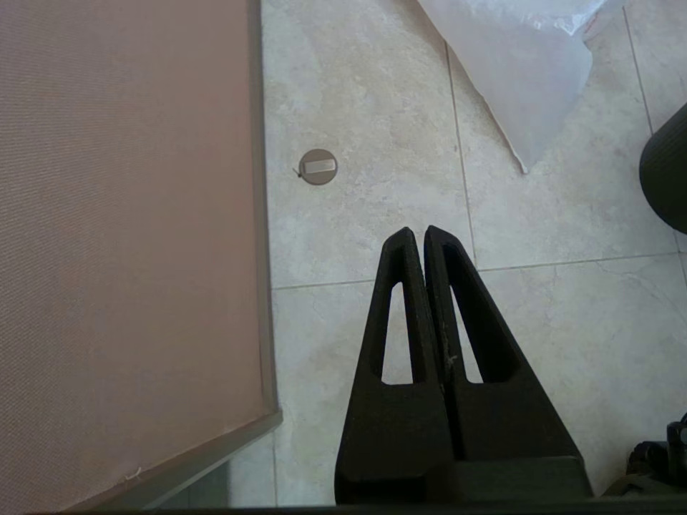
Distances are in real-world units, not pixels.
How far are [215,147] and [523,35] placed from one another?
0.419m

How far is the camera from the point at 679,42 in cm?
74.2

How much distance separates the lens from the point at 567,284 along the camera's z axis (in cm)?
65.1

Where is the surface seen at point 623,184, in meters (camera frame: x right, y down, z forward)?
(0.431, -0.113, 0.680)

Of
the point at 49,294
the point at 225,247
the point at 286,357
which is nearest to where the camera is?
the point at 49,294

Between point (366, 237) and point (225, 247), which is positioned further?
point (366, 237)

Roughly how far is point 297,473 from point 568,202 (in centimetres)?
54.9

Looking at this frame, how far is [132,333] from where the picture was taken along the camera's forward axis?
346 millimetres

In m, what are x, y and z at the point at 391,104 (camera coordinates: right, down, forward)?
(0.077, -0.242, 0.733)

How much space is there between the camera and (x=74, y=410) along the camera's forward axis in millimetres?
288

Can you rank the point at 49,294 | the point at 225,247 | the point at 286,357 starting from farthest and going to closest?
the point at 286,357, the point at 225,247, the point at 49,294

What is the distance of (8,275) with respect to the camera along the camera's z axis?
0.257 meters

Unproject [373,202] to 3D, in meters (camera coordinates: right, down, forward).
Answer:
(0.045, -0.083, 0.695)

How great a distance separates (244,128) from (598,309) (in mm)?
554

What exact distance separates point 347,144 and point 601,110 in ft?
1.354

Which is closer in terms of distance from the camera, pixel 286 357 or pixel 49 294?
pixel 49 294

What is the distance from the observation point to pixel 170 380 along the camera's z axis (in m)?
0.386

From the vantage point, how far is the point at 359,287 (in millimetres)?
666

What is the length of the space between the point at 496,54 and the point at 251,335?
503mm

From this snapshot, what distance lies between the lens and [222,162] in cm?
53.5

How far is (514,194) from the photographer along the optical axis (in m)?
0.685

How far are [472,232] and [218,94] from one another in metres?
0.388

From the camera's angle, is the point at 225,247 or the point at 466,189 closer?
the point at 225,247
